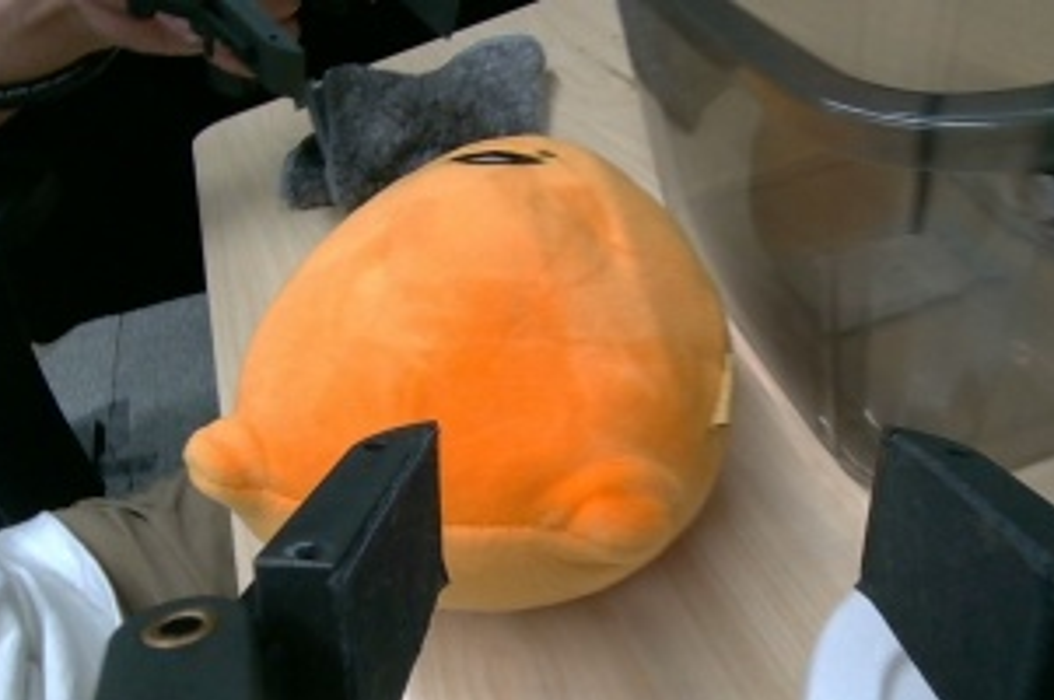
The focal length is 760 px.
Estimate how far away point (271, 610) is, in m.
0.068
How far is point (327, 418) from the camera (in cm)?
16.6
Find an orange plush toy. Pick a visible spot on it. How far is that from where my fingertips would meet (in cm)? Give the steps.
Where the fingertips would meet: pixel (641, 464), depth ≈ 11.2 cm
Orange plush toy: pixel (495, 309), depth ≈ 16.4 cm
Forward = object depth − fingertip depth = 16.4 − 11.2 = 5.2 cm
Right of the fingertips ≈ -2.7 cm
Down from the fingertips ≈ -3.0 cm
Straight-line distance = √(forward² + right² + down²) = √(5.2² + (-2.7)² + (-3.0)²) = 6.6 cm
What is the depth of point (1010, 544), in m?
0.072
